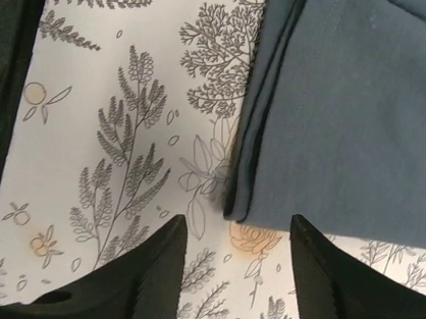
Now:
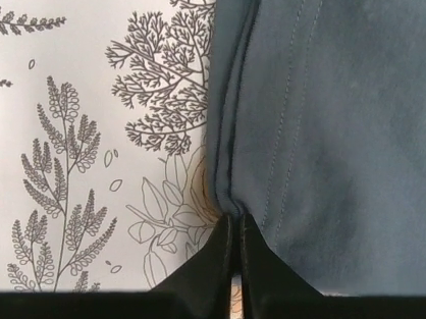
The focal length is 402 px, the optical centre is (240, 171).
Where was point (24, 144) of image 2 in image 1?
[103, 100]
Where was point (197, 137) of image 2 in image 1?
[240, 104]
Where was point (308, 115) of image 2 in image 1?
[322, 93]
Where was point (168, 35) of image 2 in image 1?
[228, 23]
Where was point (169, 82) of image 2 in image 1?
[225, 59]
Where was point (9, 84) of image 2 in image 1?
[98, 48]
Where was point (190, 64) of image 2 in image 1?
[241, 47]
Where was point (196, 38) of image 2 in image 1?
[247, 27]
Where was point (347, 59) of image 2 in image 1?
[351, 54]
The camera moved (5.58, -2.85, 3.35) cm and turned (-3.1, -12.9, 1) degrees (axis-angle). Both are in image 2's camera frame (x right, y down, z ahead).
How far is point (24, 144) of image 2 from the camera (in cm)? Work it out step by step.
In image 1: (103, 100)
Lens distortion: small
Without the rotation = (103, 100) rotated by (3.1, 12.9, -1) degrees = (196, 83)
Shift in x = 196 - 24 = 172 px
Pixels from centre = 196 - 240 = -44 px
Depth = (focal length * move right - pixels from centre * move ahead) / shift = (402 * 5.58 - (-44) * 3.35) / 172 = (2243.16 - (-147.4)) / 172 = 2390.56 / 172 = 13.9 cm
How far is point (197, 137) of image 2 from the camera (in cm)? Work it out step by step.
In image 1: (240, 104)
Lens distortion: small
Without the rotation = (240, 104) rotated by (3.1, 12.9, -1) degrees = (331, 79)
Shift in x = 331 - 197 = 134 px
Pixels from centre = 331 - 240 = 91 px
Depth = (focal length * move right - pixels from centre * move ahead) / shift = (402 * 5.58 - 91 * 3.35) / 134 = (2243.16 - 304.85) / 134 = 1938.31 / 134 = 14.5 cm
